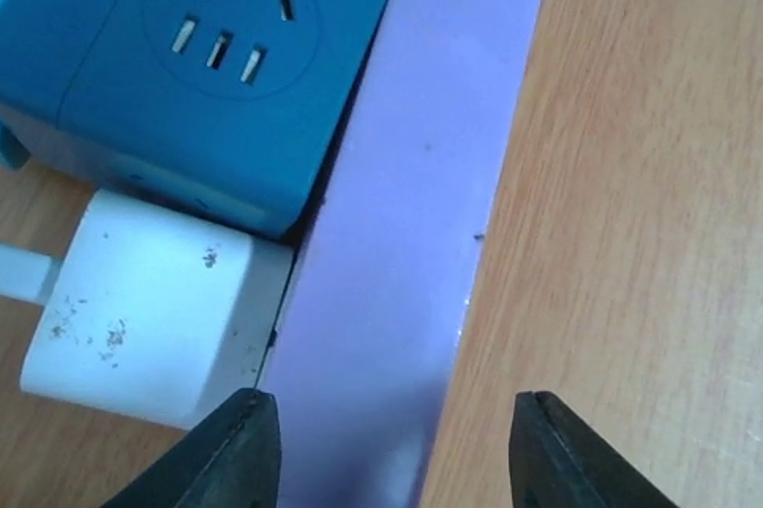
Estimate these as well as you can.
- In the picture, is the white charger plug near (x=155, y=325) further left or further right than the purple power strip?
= left
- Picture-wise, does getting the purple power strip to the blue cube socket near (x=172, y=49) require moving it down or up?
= up
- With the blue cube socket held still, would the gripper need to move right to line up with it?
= nope
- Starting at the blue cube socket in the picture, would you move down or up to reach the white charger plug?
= down
